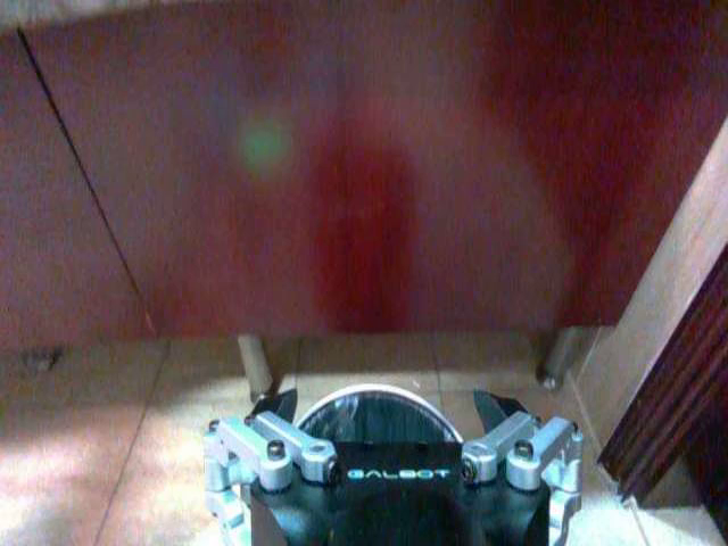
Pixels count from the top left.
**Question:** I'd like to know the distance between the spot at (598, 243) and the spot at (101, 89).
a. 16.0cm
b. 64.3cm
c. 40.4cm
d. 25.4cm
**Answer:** b

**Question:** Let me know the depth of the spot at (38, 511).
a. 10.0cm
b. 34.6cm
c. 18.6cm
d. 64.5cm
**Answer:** d

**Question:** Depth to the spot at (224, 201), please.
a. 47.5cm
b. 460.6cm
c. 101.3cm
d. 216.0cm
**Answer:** a

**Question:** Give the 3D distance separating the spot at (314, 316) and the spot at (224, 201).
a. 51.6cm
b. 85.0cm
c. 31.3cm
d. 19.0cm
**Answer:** d

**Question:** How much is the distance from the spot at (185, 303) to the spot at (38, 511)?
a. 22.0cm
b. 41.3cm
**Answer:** b

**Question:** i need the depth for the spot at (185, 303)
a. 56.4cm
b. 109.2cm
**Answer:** a

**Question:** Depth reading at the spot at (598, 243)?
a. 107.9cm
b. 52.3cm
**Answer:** b

